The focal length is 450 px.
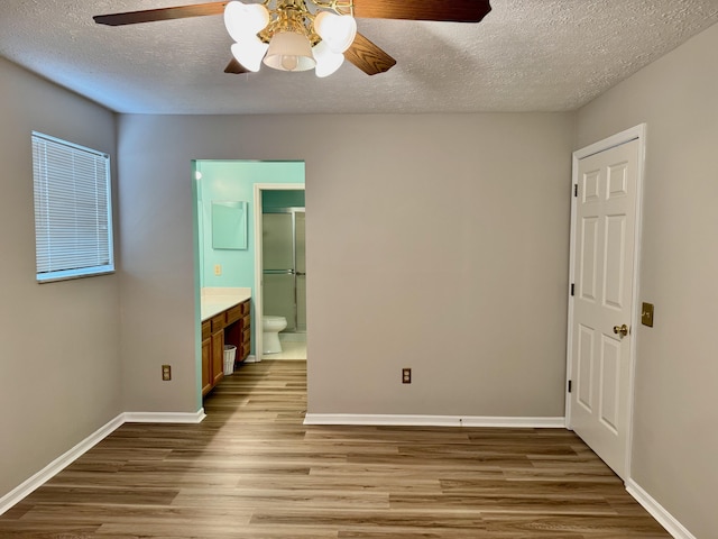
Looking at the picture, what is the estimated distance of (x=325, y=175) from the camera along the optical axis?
135 inches

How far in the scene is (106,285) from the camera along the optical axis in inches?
130

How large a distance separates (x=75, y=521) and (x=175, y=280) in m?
1.69

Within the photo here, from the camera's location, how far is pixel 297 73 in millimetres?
2535

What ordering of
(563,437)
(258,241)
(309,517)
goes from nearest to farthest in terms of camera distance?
(309,517) → (563,437) → (258,241)

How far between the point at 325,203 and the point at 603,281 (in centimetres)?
199

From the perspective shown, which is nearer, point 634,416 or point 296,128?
point 634,416

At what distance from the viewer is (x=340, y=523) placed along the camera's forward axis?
2307mm

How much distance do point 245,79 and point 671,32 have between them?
2.16m

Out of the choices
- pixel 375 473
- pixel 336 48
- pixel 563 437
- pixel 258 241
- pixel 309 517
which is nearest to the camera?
pixel 336 48

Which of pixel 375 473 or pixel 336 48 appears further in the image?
pixel 375 473

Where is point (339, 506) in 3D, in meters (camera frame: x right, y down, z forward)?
(-0.11, 1.29, 2.45)

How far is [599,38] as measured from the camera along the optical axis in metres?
2.10

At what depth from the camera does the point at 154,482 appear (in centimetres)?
270

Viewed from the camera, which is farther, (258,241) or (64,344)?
(258,241)

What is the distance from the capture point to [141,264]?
3.48 m

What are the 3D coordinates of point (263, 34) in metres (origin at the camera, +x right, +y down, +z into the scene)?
(-0.35, -0.85, 1.62)

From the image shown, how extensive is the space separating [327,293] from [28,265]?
1.88m

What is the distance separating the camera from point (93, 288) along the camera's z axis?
3158mm

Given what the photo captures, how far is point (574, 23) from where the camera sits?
1.94 meters

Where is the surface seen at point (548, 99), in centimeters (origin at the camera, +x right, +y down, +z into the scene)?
(127, -114, 303)

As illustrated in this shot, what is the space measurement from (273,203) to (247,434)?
12.1ft

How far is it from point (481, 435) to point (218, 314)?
250 cm
